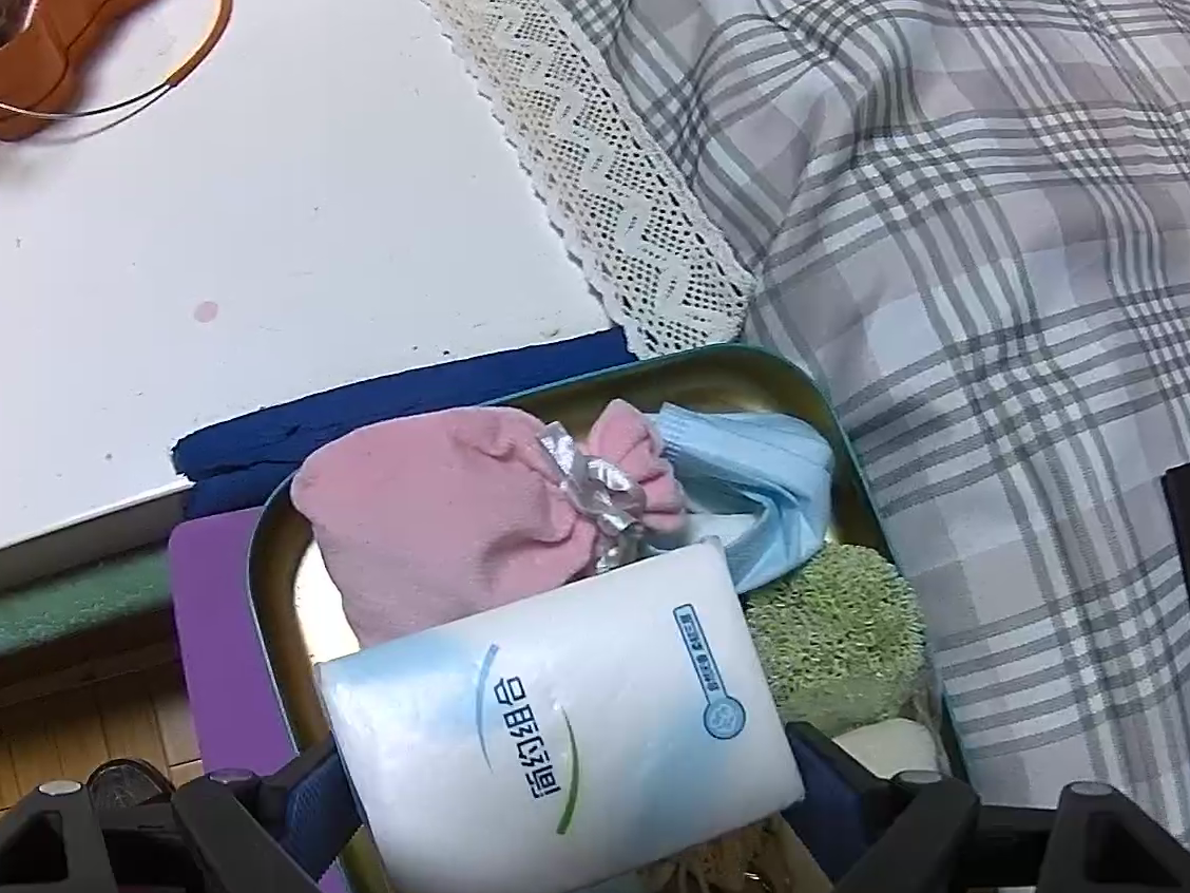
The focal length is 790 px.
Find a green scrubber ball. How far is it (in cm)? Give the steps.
Position in the image: (840, 638)
Opposite edges: (813, 557), (869, 722)
Size in the image = √((869 - 813)² + (722 - 557)²) = 174 px
Real size ≈ 5.2 cm
Depth = focal length × real size / size in the image = 790 × 5.2 / 174 = 23.6 cm
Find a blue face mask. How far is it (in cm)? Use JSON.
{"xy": [752, 476], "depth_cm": 22.7}
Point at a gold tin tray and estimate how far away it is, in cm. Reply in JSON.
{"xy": [301, 623], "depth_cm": 24.4}
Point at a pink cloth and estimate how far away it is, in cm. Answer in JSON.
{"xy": [442, 518], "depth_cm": 20.2}
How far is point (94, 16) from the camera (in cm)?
29.2
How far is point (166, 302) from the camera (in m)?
0.28
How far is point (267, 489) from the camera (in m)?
0.26
